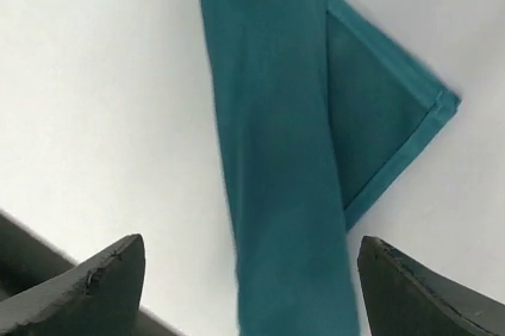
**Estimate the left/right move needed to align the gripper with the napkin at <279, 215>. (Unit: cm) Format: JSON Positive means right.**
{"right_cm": 1.3}

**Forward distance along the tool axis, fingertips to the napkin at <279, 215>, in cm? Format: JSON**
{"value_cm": 4.7}

